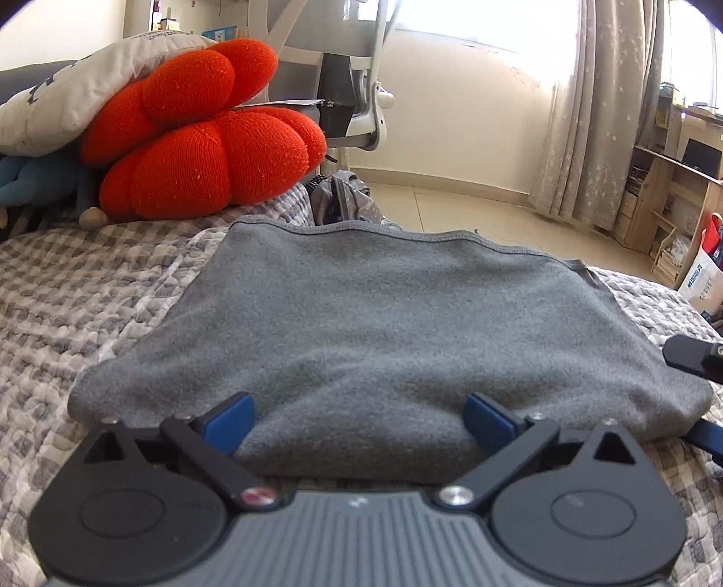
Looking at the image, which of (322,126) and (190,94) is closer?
(190,94)

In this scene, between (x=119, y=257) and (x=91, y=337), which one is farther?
(x=119, y=257)

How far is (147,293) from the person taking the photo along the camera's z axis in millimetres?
230

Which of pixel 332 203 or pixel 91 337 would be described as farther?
pixel 332 203

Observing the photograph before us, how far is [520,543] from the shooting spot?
0.04m

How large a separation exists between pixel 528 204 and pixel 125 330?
93.91 inches

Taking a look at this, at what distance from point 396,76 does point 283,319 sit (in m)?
2.12

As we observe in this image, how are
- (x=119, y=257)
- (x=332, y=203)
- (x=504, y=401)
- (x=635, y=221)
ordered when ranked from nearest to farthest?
1. (x=504, y=401)
2. (x=119, y=257)
3. (x=332, y=203)
4. (x=635, y=221)

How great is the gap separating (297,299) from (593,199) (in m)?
2.28

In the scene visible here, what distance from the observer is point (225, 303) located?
0.640 ft

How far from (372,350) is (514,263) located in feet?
0.58

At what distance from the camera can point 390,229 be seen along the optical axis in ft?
0.96

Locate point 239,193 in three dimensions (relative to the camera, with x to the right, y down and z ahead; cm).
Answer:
(-14.4, -15.4, 37.9)

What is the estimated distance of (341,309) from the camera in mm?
220

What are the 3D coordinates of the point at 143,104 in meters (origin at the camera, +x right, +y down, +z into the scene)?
(-0.278, -0.277, 0.307)

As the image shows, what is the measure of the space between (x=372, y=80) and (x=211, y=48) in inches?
27.77

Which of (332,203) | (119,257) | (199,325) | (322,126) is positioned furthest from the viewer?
(322,126)

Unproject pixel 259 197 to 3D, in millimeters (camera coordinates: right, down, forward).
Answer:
(-124, -154, 401)

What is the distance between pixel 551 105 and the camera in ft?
5.02

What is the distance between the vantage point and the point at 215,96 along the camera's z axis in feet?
1.16

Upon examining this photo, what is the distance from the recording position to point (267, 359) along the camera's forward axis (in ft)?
0.58

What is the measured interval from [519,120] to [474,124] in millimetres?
316

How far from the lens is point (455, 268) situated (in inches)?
10.42
